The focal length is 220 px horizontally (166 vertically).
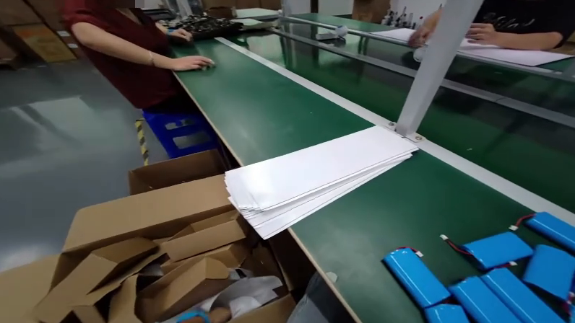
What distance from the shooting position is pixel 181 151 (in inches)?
59.56

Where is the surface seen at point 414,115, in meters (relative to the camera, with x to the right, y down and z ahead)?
(0.230, -0.111, 0.390)

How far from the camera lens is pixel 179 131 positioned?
1.696 metres

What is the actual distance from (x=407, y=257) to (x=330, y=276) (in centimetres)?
9.3

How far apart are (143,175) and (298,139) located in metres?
0.669

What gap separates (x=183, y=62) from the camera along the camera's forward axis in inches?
33.45

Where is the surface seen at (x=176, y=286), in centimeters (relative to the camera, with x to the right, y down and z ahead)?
(-26.4, 39.7, 54.2)

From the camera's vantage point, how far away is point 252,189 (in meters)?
0.348

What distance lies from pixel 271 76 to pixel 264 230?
2.336 feet

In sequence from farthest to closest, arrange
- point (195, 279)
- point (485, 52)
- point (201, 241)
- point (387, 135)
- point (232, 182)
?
point (485, 52)
point (201, 241)
point (195, 279)
point (387, 135)
point (232, 182)

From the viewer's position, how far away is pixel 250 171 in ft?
1.255

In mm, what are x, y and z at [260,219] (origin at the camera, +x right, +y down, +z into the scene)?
(-37, 109, 315)

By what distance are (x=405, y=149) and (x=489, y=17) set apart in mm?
1244

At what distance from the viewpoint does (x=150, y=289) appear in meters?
0.572

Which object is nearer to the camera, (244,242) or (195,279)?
(195,279)

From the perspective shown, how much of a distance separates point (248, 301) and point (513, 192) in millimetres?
644

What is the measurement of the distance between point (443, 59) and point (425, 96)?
0.227 ft

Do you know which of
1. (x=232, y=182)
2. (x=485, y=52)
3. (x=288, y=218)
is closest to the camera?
(x=288, y=218)

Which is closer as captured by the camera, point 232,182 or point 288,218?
point 288,218

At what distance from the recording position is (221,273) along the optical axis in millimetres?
511

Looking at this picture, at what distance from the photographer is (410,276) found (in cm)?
21.7

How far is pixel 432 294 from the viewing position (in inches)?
7.94

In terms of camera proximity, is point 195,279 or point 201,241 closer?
point 195,279
